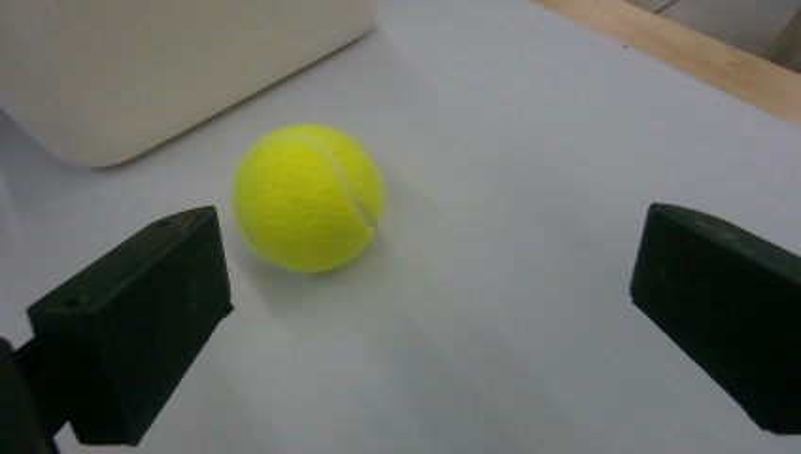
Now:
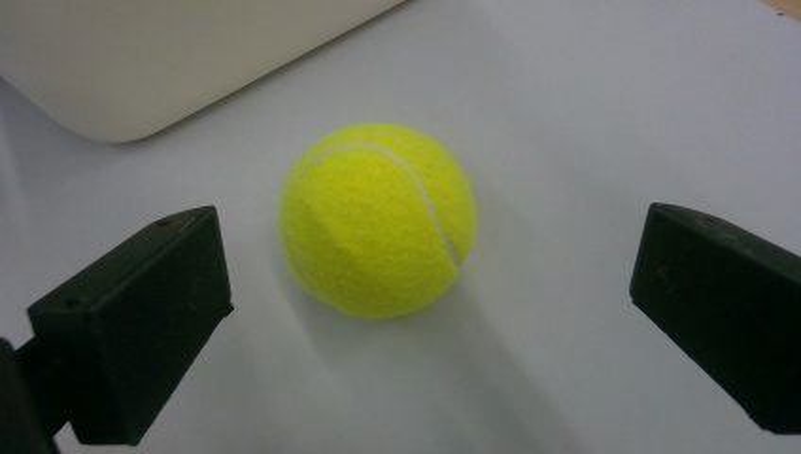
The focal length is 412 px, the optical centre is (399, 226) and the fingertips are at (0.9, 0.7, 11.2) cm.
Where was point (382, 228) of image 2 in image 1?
[304, 189]
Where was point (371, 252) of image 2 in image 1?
[297, 207]
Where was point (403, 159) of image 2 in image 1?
[319, 143]
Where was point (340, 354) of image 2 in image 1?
[289, 313]
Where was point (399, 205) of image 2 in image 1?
[316, 172]
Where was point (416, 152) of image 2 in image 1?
[329, 138]
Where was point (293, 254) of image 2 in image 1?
[242, 219]
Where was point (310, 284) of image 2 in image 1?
[257, 242]
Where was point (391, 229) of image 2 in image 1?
[311, 189]
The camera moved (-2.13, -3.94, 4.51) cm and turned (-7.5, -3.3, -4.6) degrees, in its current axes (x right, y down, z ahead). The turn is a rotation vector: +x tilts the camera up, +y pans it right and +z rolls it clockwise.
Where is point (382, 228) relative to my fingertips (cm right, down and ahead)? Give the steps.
Match in image 1: (304, 189)
Lens distortion: small
Without the rotation = (304, 189) rotated by (7.5, 3.3, 4.6) degrees = (332, 128)
Shift in y = 128 - 228 = -100 px
Pixels from centre = 128 - 226 = -98 px
Depth = (focal length * move down - pixels from centre * move ahead) / shift = (412 * (-3.94) - (-98) * 4.51) / (-100) = (-1623.28 - (-441.98)) / (-100) = -1181.3 / (-100) = 11.8 cm
Right of the camera = (x - centre x) * depth / focal length = (382 - 399) * 11.8 / 412 = -0.5 cm
Down from the camera = (y - centre y) * depth / focal length = (228 - 226) * 11.8 / 412 = 0.1 cm
Offset = (right, down, depth) - fingertips = (-0.5, 0.1, 11.8) - (0.9, 0.7, 11.2) = (-1.4, -0.6, 0.6) cm
Is that point where the fingertips would close? maybe
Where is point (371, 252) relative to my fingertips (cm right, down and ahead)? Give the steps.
Match in image 1: (297, 207)
Lens distortion: small
Without the rotation = (297, 207) rotated by (7.5, 3.3, 4.6) degrees = (324, 146)
Shift in y = 146 - 252 = -106 px
Pixels from centre = 146 - 226 = -80 px
Depth = (focal length * move down - pixels from centre * move ahead) / shift = (412 * (-3.94) - (-80) * 4.51) / (-106) = (-1623.28 - (-360.8)) / (-106) = -1262.48 / (-106) = 11.9 cm
Right of the camera = (x - centre x) * depth / focal length = (371 - 399) * 11.9 / 412 = -0.8 cm
Down from the camera = (y - centre y) * depth / focal length = (252 - 226) * 11.9 / 412 = 0.8 cm
Offset = (right, down, depth) - fingertips = (-0.8, 0.8, 11.9) - (0.9, 0.7, 11.2) = (-1.7, 0.1, 0.7) cm
Is that point where the fingertips would close? maybe
